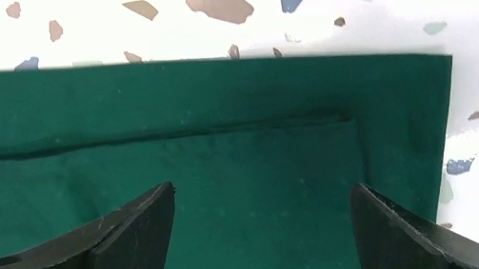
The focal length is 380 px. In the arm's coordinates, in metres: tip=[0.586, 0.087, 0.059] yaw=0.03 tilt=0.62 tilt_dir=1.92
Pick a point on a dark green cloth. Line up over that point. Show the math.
Dark green cloth: pixel (262, 143)
Where the gripper would land: (279, 160)
Offset right in the picture ≈ -0.009 m
Offset up in the picture ≈ 0.009 m
Picture right, in the arm's axes = (cos(yaw), sin(yaw)) = (cos(0.03), sin(0.03)) = (1.000, 0.030)
Picture up, in the arm's axes = (-sin(yaw), cos(yaw)) = (-0.030, 1.000)
Move = offset right × picture right + offset up × picture up = -0.009 × (1.000, 0.030) + 0.009 × (-0.030, 1.000) = (-0.009, 0.009) m
New position = tip + move = (0.586, 0.087) + (-0.009, 0.009) = (0.577, 0.096) m
Distance to move = √((-0.009)² + 0.009²) = 0.013 m
Lined up before the move (within 0.02 m)? 0.013 < 0.02, so yes
